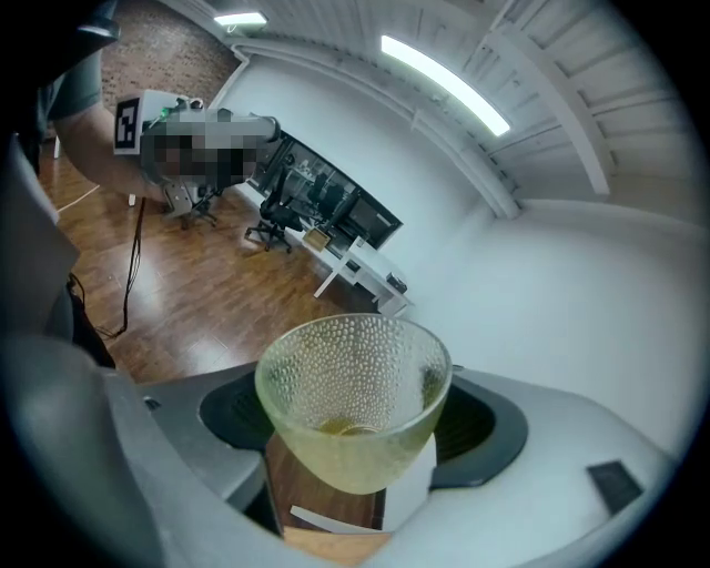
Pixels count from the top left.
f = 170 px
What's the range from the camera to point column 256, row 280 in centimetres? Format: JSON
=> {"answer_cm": 149}
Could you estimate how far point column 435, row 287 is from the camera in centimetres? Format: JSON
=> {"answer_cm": 199}
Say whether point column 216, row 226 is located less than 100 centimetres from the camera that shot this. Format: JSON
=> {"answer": false}
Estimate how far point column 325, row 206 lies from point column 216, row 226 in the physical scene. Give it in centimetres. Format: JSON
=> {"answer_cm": 168}
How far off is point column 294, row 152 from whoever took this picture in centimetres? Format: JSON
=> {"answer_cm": 237}
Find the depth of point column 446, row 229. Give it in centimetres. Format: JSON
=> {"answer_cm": 217}
